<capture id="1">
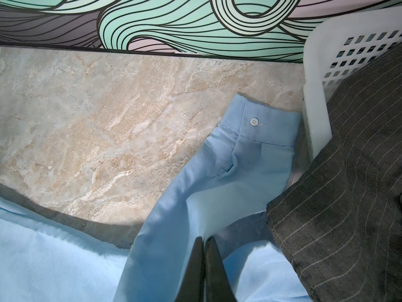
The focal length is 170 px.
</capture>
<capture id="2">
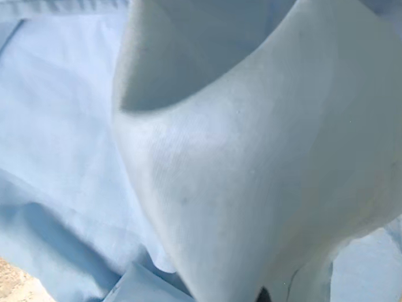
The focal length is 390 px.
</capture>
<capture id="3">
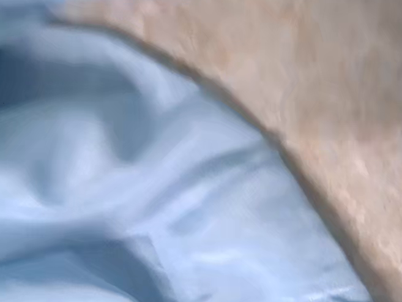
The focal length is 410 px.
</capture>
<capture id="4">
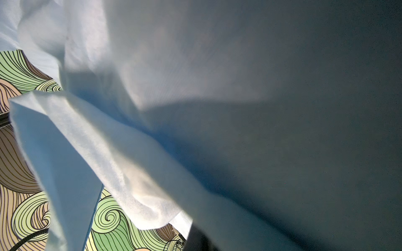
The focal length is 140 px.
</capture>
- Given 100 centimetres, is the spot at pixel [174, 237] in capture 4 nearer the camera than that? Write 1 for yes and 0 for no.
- 1
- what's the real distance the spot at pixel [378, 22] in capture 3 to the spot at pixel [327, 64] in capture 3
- about 3.1 centimetres
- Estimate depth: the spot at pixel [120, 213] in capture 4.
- about 69.3 centimetres
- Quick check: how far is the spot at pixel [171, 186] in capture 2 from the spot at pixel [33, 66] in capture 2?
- about 34.1 centimetres
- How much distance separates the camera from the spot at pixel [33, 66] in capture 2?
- about 38.2 centimetres
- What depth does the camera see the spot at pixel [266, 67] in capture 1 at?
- about 27.6 centimetres
